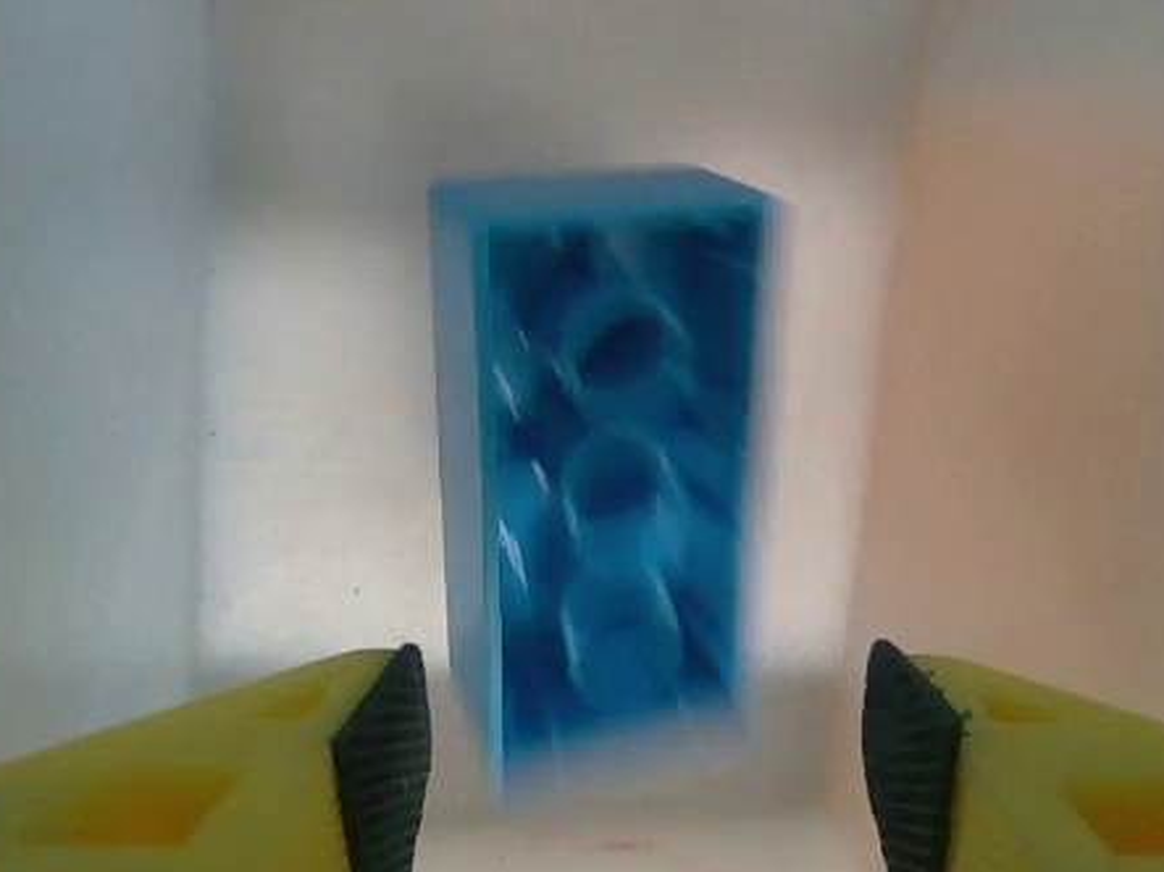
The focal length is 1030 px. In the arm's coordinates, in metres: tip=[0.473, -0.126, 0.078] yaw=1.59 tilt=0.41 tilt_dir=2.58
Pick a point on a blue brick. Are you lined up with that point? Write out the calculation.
Blue brick: pixel (605, 460)
Where the gripper would land: (603, 609)
Offset right in the image ≈ 0.000 m
Offset up in the image ≈ 0.017 m
Image right, in the arm's axes = (cos(yaw), sin(yaw)) = (cos(1.59), sin(1.59)) = (-0.019, 1.000)
Image up, in the arm's axes = (-sin(yaw), cos(yaw)) = (-1.000, -0.019)
Move = offset right × image right + offset up × image up = 0.000 × (-0.019, 1.000) + 0.017 × (-1.000, -0.019) = (-0.017, 0.000) m
Target = tip + move = (0.473, -0.126) + (-0.017, 0.000) = (0.456, -0.126) m
Length of the move = √((-0.017)² + 0.000²) = 0.017 m
Lined up (within 0.02 m)? 0.017 < 0.02, so yes
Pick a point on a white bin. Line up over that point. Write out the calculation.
White bin: pixel (59, 227)
Where the gripper would land: (603, 609)
Offset right in the image ≈ -0.060 m
Offset up in the image ≈ 0.043 m
Image right, in the arm's axes = (cos(yaw), sin(yaw)) = (cos(1.59), sin(1.59)) = (-0.019, 1.000)
Image up, in the arm's axes = (-sin(yaw), cos(yaw)) = (-1.000, -0.019)
Move = offset right × image right + offset up × image up = -0.060 × (-0.019, 1.000) + 0.043 × (-1.000, -0.019) = (-0.042, -0.061) m
Target = tip + move = (0.473, -0.126) + (-0.042, -0.061) = (0.431, -0.187) m
Length of the move = √((-0.042)² + (-0.061)²) = 0.074 m
Lined up to begin with (within 0.02 m)? 0.074 ≥ 0.02, so no
